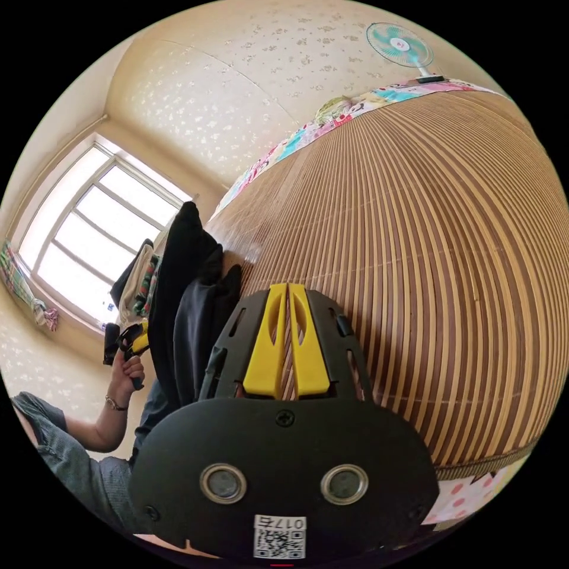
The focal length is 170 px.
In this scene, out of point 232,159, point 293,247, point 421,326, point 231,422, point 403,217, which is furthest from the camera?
point 232,159

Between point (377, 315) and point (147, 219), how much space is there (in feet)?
8.02

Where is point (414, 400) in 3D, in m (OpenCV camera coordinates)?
(0.079, 0.068, 0.069)

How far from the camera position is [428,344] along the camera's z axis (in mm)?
79

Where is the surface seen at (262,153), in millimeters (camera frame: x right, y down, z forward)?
(-231, -1396, 1358)

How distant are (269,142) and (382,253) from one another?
177.8 centimetres

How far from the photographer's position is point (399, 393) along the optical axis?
0.253 feet

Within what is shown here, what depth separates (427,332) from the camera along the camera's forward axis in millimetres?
82

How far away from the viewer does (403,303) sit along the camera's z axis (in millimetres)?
102

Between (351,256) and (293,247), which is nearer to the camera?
(351,256)

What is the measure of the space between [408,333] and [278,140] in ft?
5.94

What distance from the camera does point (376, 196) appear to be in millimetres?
165

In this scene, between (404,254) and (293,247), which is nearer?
(404,254)

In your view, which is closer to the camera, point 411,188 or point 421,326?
point 421,326

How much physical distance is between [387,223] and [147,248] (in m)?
1.03

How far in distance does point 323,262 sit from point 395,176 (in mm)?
157

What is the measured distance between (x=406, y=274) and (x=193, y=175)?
2.58 meters

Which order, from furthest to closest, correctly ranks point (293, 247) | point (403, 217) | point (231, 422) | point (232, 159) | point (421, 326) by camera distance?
point (232, 159) → point (293, 247) → point (403, 217) → point (421, 326) → point (231, 422)

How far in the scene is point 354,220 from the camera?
0.570 feet

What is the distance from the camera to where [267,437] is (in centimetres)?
3.8

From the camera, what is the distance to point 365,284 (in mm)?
131

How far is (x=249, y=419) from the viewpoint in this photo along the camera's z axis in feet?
0.14

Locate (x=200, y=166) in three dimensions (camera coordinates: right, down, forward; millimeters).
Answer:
(-1092, -1588, 1617)
